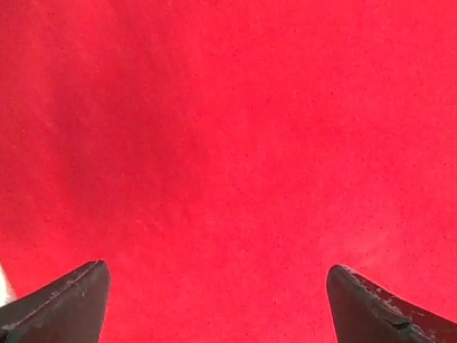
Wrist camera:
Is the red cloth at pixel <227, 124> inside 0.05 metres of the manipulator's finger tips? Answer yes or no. no
